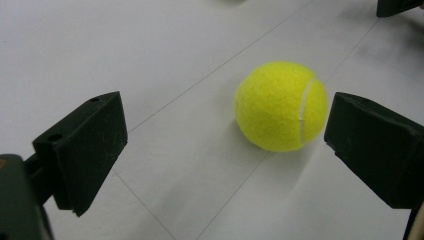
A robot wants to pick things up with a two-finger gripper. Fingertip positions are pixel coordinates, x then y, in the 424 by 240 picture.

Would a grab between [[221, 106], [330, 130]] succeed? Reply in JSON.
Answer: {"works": true}

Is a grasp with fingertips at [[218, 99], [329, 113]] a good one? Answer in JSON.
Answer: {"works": true}

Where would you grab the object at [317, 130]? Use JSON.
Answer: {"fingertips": [[226, 82], [331, 144]]}

